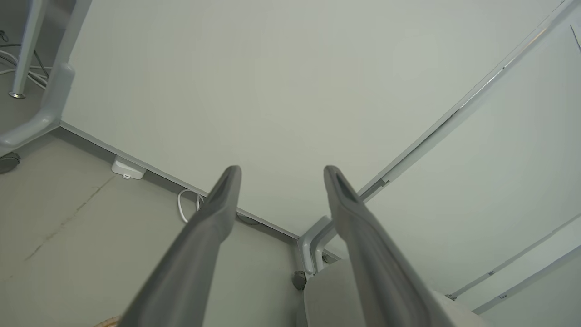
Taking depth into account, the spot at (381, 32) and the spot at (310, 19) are 20.0cm apart.
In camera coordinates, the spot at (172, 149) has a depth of 68.5cm.
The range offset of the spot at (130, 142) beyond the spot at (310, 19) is 9.9cm.
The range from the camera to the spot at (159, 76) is 57.8cm.
